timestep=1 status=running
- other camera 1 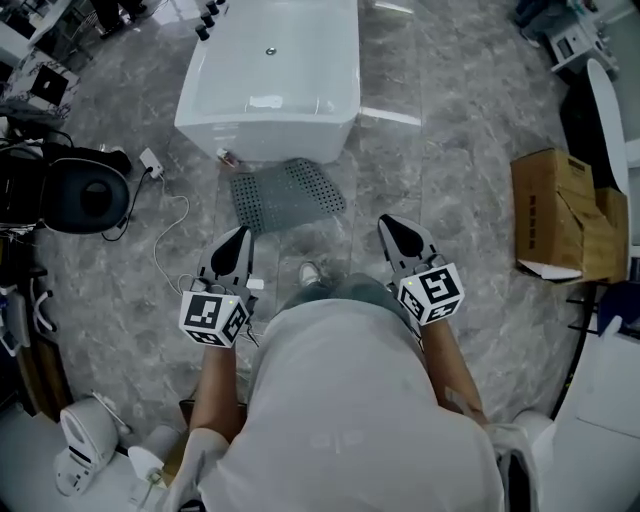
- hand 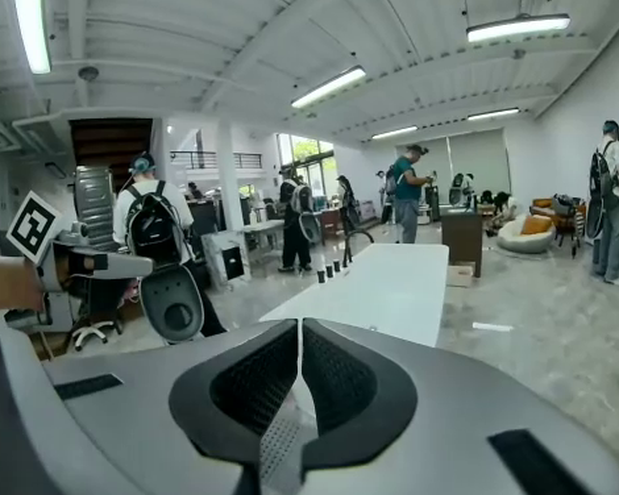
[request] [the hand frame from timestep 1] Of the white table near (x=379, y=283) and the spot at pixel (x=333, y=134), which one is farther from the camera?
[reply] the spot at pixel (x=333, y=134)
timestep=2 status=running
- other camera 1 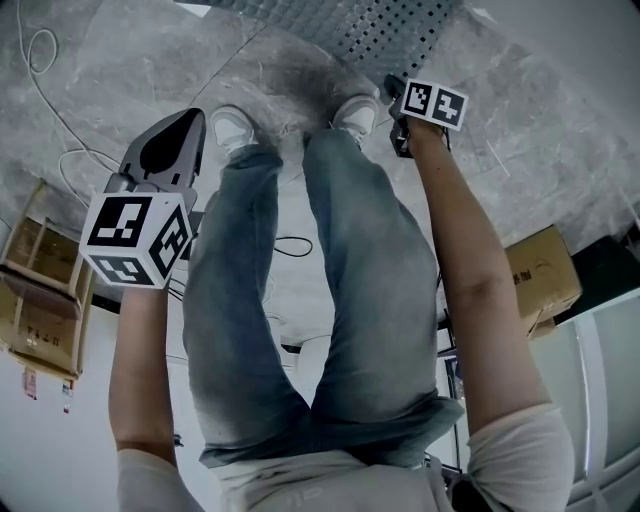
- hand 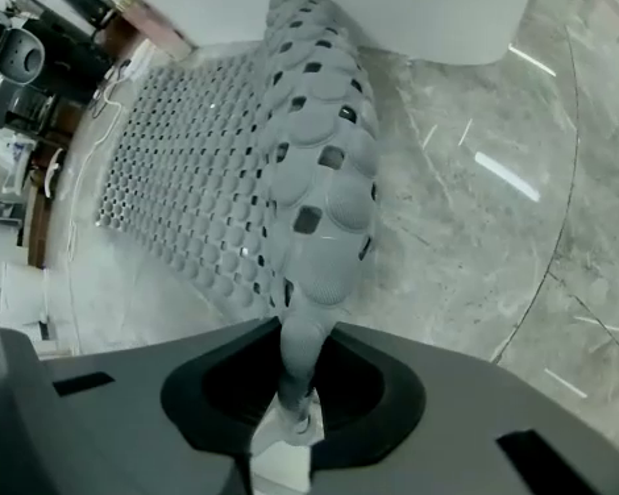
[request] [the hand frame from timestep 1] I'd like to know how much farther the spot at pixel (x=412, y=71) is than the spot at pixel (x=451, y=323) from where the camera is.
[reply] 0.63 meters
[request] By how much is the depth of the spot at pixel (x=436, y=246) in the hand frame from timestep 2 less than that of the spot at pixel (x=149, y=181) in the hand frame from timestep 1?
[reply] 0.98 meters
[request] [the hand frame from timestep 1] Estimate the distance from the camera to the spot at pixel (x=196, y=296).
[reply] 1.19 meters
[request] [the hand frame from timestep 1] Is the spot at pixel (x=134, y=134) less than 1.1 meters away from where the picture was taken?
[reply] nope
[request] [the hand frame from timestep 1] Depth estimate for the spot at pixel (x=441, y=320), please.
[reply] 1.55 meters
